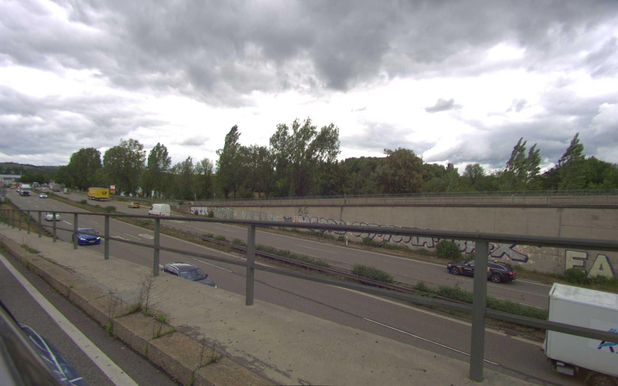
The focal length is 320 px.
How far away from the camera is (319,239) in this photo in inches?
1662

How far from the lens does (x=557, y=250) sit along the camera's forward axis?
26.5 metres

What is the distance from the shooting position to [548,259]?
88.1 ft

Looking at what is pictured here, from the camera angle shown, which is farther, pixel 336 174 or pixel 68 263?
pixel 336 174

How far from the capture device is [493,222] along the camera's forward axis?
29587 millimetres

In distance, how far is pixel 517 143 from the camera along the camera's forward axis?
38.1m

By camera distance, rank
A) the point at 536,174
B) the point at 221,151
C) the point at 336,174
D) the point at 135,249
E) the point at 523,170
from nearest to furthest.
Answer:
1. the point at 135,249
2. the point at 523,170
3. the point at 536,174
4. the point at 336,174
5. the point at 221,151

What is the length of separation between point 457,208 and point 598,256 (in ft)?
35.2

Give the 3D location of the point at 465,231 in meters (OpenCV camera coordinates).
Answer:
(15.64, 3.77, 31.17)

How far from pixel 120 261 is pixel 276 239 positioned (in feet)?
62.0

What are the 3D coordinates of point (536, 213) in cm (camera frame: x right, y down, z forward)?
(1983, 179, 2748)

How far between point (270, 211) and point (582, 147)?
1538 inches

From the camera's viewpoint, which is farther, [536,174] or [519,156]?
[536,174]

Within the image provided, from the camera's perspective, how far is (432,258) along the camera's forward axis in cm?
3201

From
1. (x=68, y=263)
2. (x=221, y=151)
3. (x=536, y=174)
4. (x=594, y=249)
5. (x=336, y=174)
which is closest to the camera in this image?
(x=68, y=263)

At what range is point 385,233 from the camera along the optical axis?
36.8 m

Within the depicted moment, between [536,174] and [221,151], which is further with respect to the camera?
[221,151]

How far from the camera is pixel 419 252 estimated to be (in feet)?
109

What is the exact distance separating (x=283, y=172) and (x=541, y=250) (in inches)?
1924

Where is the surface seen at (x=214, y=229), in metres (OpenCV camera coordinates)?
(-13.78, 5.55, 49.20)

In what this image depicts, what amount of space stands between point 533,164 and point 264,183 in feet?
156

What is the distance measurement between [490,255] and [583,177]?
14532 millimetres

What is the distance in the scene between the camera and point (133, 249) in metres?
31.8
